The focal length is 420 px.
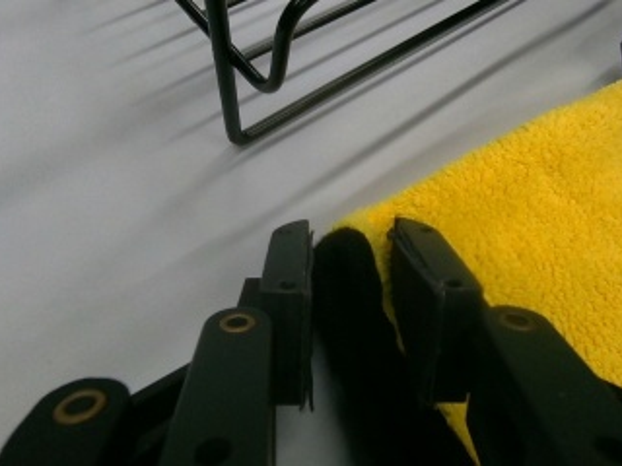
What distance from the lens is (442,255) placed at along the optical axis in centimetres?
8.1

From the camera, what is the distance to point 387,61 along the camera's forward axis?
15.4 cm

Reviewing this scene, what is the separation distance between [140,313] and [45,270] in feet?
0.093

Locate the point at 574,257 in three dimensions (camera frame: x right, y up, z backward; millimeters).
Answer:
(64, -6, -102)

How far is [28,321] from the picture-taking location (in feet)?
0.343

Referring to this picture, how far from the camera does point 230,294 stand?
4.44 inches

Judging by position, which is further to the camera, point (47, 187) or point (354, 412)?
point (47, 187)

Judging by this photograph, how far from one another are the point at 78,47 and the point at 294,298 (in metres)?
0.128

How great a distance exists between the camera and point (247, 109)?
0.139 metres

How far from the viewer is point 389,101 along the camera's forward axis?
147 mm

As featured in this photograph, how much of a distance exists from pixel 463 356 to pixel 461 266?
0.051 ft

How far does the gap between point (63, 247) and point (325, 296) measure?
73mm

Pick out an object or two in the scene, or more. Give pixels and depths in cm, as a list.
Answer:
- cloth (580, 222): 10.5 cm

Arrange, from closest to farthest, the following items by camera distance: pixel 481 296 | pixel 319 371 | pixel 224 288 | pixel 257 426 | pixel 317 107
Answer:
1. pixel 257 426
2. pixel 481 296
3. pixel 319 371
4. pixel 224 288
5. pixel 317 107

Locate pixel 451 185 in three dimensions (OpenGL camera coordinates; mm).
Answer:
(34, 12, -102)

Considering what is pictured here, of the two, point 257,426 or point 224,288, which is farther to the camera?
point 224,288

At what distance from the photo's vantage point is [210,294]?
0.112m

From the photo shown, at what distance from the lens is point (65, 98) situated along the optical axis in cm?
13.3
